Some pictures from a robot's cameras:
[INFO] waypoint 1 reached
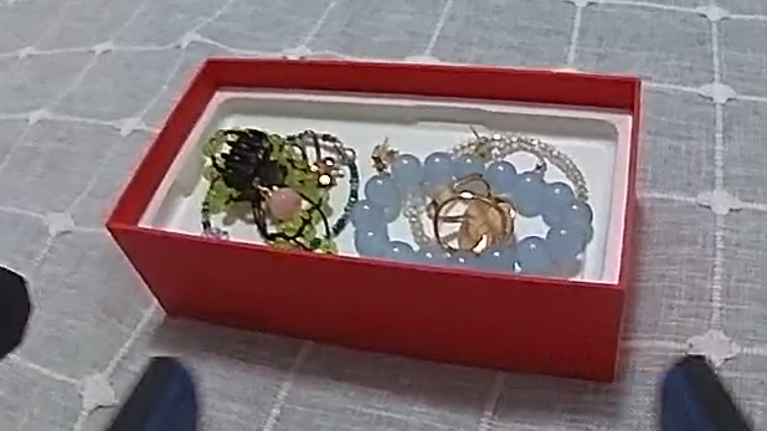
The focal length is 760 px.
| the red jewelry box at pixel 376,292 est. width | 4 inches |
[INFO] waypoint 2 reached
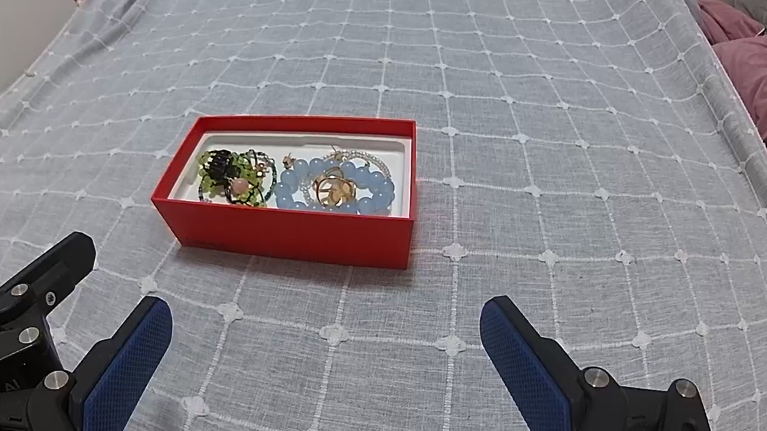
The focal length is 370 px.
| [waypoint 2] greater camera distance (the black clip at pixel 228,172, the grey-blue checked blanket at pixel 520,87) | the grey-blue checked blanket |
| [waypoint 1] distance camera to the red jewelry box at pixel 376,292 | 9 inches |
